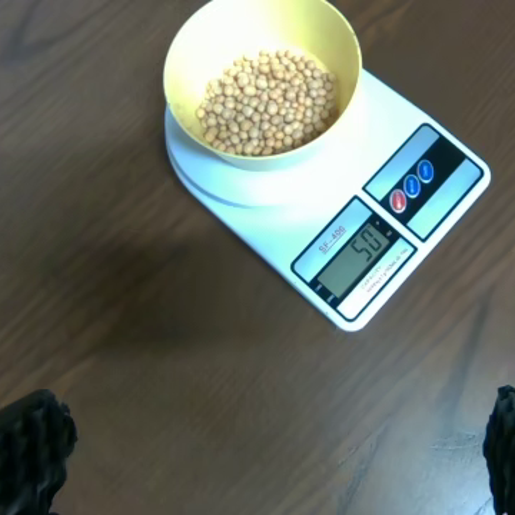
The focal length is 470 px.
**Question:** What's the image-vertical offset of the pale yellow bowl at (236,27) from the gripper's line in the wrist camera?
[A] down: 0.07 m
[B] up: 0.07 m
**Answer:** B

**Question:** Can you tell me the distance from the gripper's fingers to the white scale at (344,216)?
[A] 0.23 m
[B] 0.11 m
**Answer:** A

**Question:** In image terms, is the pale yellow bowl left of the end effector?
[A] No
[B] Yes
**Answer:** B

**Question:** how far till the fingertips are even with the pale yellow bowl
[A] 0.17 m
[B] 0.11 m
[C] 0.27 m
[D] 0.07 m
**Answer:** C

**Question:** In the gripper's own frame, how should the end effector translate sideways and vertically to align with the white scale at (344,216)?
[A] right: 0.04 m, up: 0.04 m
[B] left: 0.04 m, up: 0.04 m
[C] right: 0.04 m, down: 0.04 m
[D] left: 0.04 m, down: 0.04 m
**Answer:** C

